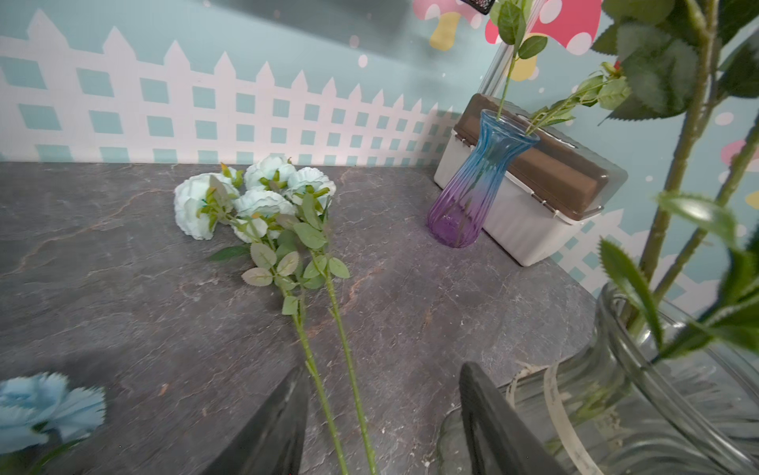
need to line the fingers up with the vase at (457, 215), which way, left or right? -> Right
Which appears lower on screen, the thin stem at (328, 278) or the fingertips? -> The fingertips
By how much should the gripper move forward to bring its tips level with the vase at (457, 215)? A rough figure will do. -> 38 centimetres
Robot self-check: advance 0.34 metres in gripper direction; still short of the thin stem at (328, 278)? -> No
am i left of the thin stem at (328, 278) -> No
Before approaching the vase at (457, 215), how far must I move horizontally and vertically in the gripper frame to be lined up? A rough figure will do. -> Right 14 centimetres and down 11 centimetres
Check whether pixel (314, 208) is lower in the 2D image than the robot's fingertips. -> No
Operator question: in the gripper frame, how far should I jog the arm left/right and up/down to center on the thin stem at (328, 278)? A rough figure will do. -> Left 6 centimetres and down 10 centimetres
